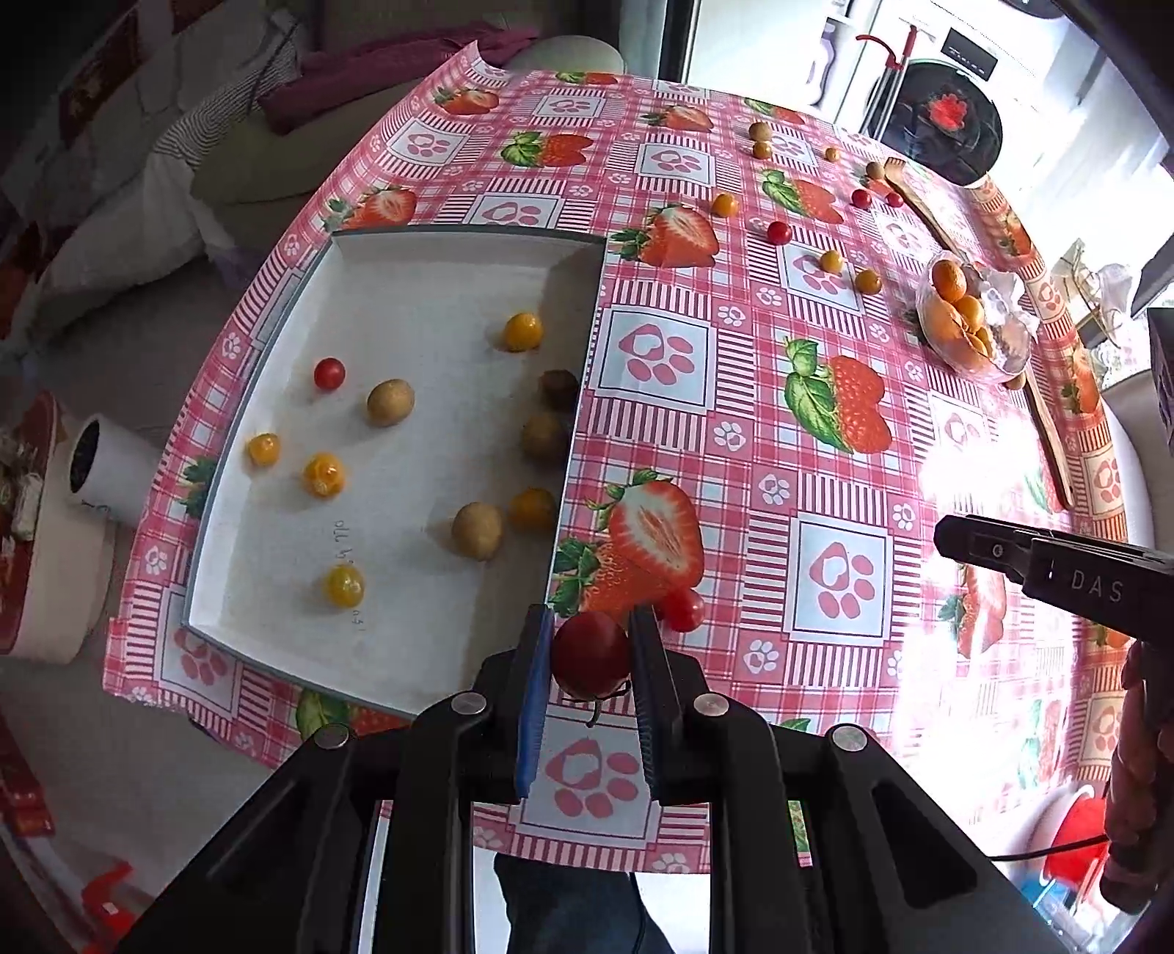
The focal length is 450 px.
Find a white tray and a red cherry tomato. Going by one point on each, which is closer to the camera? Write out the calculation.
White tray: pixel (417, 306), depth ≈ 27.3 cm
Red cherry tomato: pixel (679, 607), depth ≈ 21.0 cm
Depths: 21.0 < 27.3
Closer: red cherry tomato
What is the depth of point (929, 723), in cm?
20.4
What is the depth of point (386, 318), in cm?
27.0
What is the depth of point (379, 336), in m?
0.27
